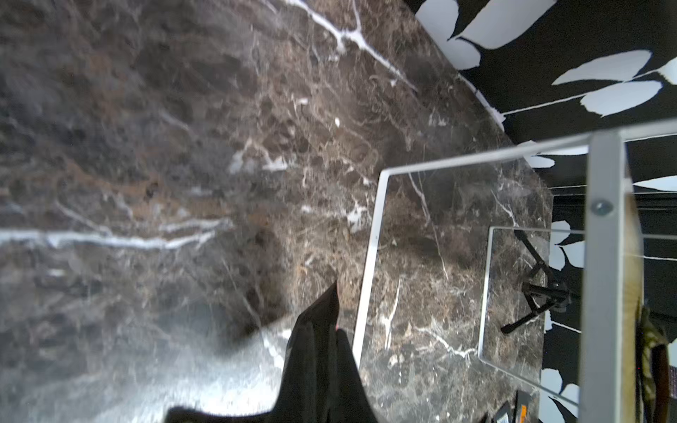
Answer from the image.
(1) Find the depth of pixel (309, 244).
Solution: Its depth is about 19.9 centimeters.
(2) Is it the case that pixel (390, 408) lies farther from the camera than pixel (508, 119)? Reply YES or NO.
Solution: NO
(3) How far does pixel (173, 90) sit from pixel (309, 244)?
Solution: I'd say 13.4 centimeters.
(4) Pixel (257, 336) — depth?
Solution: It's about 17.2 centimeters away.
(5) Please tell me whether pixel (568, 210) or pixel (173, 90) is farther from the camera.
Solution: Pixel (568, 210) lies farther out.
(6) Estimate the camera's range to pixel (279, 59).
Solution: Close to 18.4 centimeters.
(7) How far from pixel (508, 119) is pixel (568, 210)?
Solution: About 46.5 centimeters apart.
